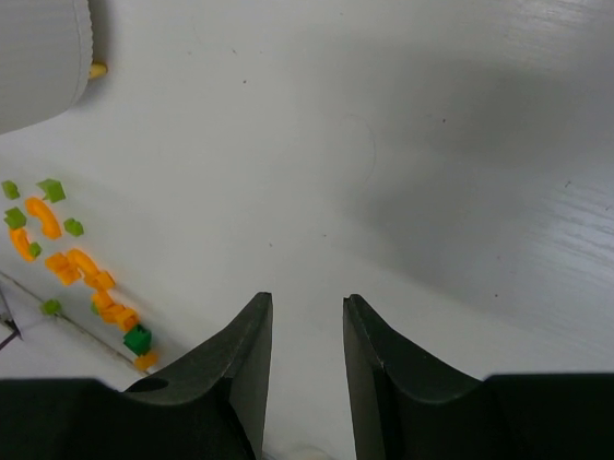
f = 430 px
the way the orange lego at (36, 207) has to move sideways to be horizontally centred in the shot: right.
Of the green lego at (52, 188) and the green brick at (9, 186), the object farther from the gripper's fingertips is the green brick.
